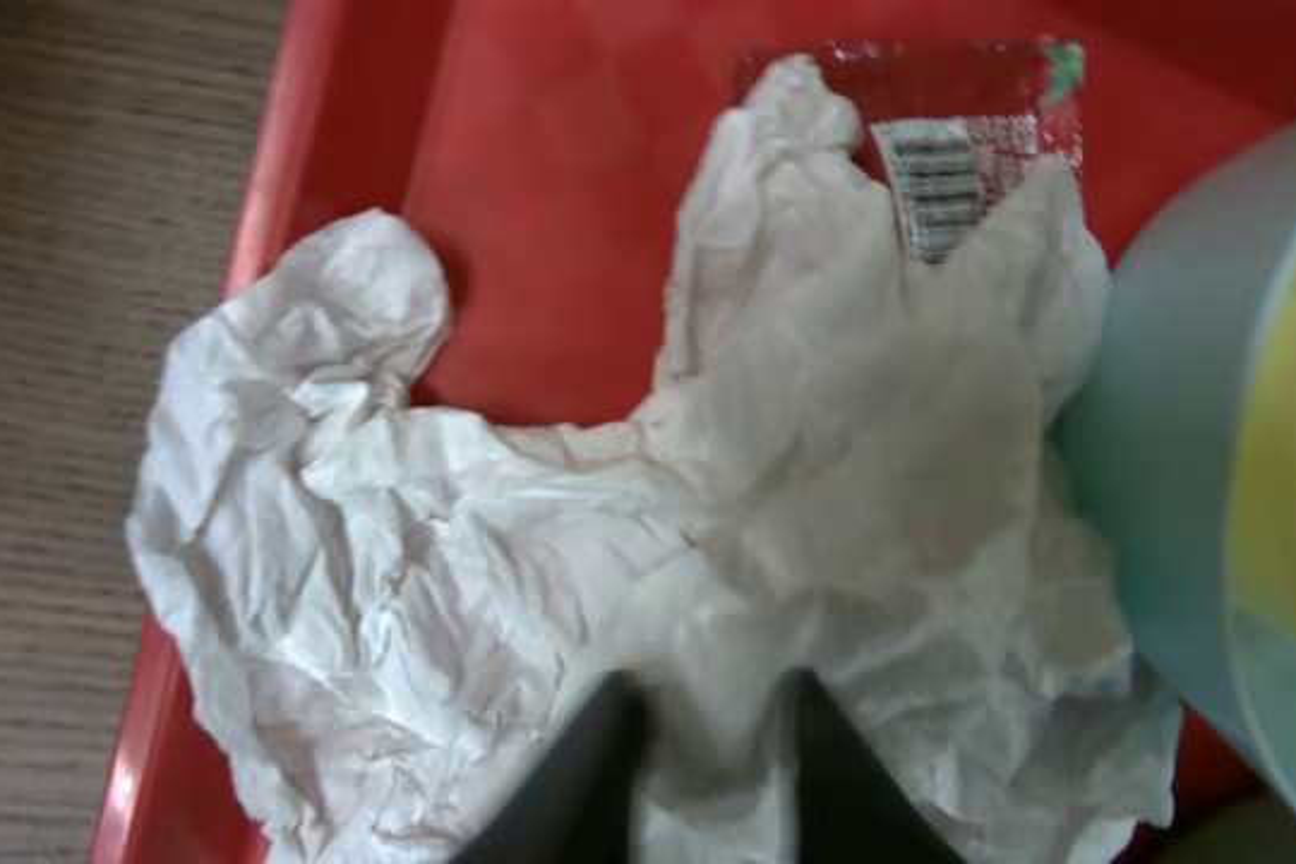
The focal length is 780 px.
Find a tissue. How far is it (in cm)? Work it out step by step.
Location: (550, 553)
Edges: (142, 459), (1057, 459)
Size in pixels = 1057 - 142 = 915 px
Physical size ≈ 11.9 cm
Distance = focal length × physical size / size in pixels = 780 × 11.9 / 915 = 10.1 cm
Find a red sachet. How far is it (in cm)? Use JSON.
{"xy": [946, 109], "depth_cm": 11.4}
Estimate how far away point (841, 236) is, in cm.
10.1
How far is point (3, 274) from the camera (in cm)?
10.3
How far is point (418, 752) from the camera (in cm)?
10.7
